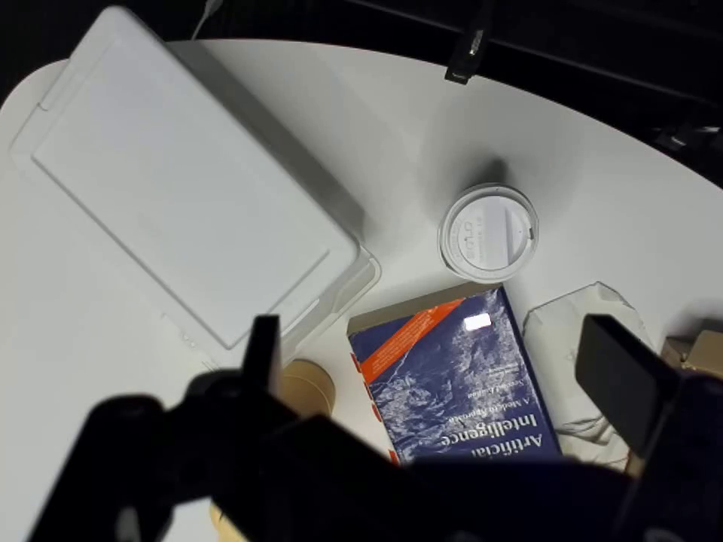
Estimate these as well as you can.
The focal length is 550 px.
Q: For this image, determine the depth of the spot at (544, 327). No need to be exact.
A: Maybe 67 centimetres.
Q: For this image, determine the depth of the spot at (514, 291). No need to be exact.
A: Maybe 66 centimetres.
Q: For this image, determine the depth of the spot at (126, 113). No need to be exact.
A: Maybe 51 centimetres.
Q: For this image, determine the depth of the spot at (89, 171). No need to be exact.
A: Maybe 53 centimetres.
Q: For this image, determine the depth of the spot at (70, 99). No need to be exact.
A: Maybe 51 centimetres.
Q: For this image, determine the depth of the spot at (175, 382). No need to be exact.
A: Maybe 73 centimetres.
